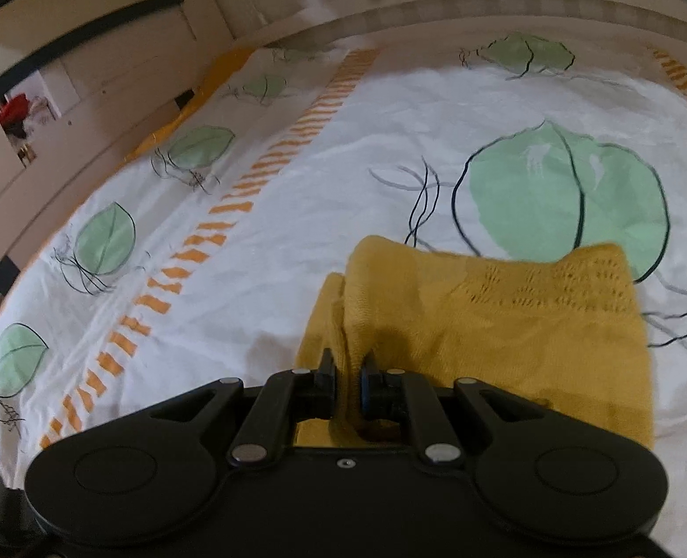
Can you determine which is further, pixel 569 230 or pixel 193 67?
pixel 193 67

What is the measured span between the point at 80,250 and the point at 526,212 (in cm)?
61.7

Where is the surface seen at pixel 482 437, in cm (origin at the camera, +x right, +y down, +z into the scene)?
(3.1, 3.5, 6.2)

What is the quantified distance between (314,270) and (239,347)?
3.82 inches

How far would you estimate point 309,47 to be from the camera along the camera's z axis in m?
0.868

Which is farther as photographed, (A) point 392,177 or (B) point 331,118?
(B) point 331,118

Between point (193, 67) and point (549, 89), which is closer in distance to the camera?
point (549, 89)

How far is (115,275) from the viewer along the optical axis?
0.427 metres

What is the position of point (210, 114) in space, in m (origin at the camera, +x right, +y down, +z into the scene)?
(-0.303, -0.374, 0.634)

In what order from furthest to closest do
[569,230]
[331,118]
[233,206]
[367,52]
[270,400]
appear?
1. [367,52]
2. [331,118]
3. [233,206]
4. [569,230]
5. [270,400]

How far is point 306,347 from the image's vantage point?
231 millimetres

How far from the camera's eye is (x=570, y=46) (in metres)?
0.482

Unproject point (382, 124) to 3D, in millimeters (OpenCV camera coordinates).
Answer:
(59, -239, 466)

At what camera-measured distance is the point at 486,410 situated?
0.069 meters

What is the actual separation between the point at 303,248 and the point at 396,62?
594 millimetres

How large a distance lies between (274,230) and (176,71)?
0.859 metres

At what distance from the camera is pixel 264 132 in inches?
23.64

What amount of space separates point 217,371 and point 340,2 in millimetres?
1028

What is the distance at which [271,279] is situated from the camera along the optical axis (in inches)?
12.20

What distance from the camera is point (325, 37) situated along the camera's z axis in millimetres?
844

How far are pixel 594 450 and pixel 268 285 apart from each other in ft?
0.947

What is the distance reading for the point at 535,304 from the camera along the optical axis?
15.2cm

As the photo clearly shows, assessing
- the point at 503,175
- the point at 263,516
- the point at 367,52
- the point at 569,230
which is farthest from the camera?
the point at 367,52
